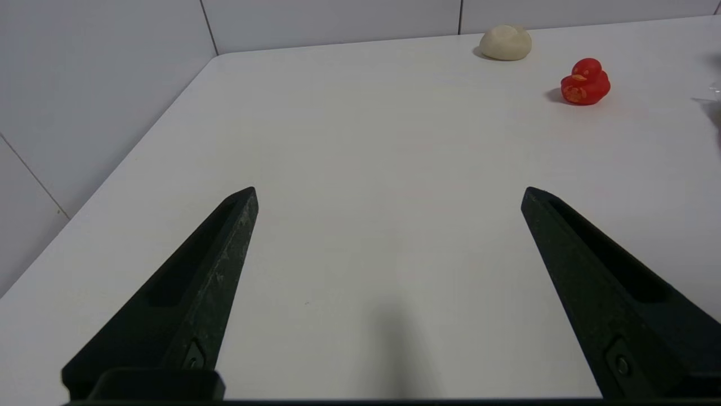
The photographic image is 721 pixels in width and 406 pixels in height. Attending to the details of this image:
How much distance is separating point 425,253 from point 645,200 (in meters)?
0.179

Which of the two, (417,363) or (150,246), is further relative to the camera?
(150,246)

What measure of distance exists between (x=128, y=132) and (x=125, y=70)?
0.228 feet

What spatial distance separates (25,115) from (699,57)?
71.4 centimetres

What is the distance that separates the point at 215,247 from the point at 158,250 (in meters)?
0.234

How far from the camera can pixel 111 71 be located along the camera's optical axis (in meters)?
0.385

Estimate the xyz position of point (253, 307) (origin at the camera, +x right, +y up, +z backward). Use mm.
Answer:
(-69, -71, -241)

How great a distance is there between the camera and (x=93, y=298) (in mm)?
258

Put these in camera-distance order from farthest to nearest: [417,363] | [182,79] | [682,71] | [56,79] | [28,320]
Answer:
[182,79], [682,71], [56,79], [28,320], [417,363]

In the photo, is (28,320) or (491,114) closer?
(28,320)

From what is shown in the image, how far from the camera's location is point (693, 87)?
0.392 meters

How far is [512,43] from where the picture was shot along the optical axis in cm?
48.0

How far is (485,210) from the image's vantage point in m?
0.286

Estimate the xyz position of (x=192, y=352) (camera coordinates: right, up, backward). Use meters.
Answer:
(-0.033, -0.030, -0.072)

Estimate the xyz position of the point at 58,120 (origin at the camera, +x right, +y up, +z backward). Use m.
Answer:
(-0.269, 0.072, -0.325)

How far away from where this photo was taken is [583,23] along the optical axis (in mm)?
557

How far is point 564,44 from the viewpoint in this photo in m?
0.506

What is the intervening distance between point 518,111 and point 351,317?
0.949 feet

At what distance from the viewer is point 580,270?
0.089 meters

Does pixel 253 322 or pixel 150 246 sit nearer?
pixel 253 322

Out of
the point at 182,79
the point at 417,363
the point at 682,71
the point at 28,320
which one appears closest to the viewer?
the point at 417,363

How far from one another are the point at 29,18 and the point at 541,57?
549 millimetres

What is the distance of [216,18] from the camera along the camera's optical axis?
0.573 meters
